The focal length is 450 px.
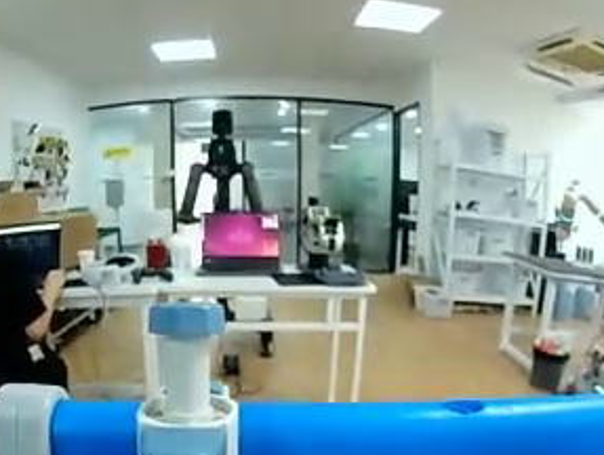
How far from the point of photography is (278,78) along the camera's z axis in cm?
559.7

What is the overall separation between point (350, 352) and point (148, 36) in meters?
3.343

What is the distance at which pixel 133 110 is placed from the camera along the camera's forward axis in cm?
543.4

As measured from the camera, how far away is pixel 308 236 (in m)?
1.959

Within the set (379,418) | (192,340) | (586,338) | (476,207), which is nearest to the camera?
(192,340)

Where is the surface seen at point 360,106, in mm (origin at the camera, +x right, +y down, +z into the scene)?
(800, -1633, 5788)

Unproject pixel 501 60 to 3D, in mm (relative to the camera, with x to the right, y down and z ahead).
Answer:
(2027, -1817, 4029)

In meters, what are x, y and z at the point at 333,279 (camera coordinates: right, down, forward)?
(0.122, 0.196, 1.720)

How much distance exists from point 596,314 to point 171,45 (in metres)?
5.195

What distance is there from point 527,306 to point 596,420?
5007mm

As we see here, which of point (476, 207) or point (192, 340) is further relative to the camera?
point (476, 207)

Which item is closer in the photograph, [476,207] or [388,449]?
[388,449]

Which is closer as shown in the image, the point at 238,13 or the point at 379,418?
the point at 379,418

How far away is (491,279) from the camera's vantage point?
4349 millimetres

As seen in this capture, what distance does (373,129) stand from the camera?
5.834 m

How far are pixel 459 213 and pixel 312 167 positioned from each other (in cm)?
220.2

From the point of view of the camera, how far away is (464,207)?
14.316ft

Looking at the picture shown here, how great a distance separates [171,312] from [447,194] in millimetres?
4613

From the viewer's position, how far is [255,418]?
0.120m

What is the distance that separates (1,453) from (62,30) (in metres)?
4.167

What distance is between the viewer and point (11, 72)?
10.914ft

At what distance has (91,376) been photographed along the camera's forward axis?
2.405 meters

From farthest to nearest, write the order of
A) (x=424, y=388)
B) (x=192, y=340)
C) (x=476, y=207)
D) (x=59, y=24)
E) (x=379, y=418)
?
(x=476, y=207) > (x=59, y=24) > (x=424, y=388) > (x=379, y=418) > (x=192, y=340)
